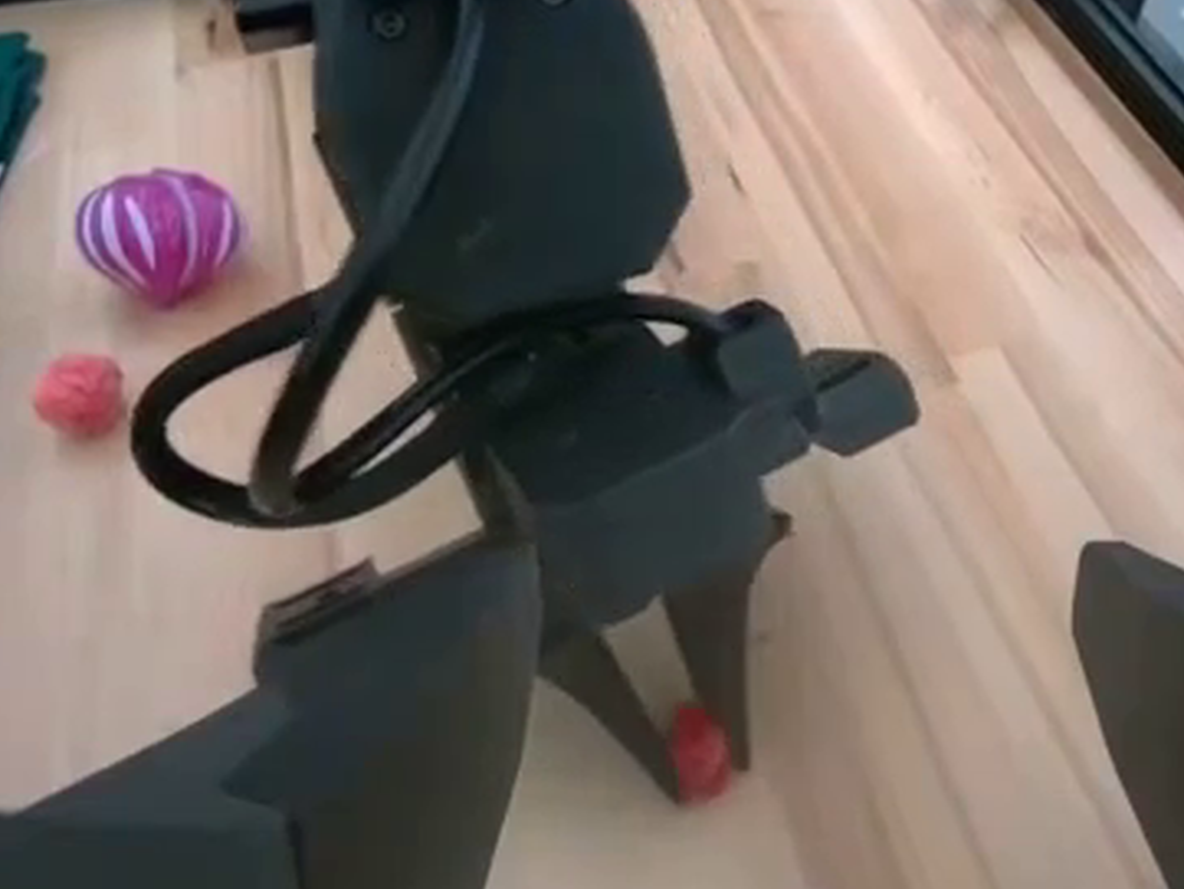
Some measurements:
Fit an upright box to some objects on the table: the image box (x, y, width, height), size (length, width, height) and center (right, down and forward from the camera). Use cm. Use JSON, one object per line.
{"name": "purple striped onion", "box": [75, 167, 168, 141], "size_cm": [5.2, 2.9, 4.5], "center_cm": [-15.5, -7.2, 41.1]}

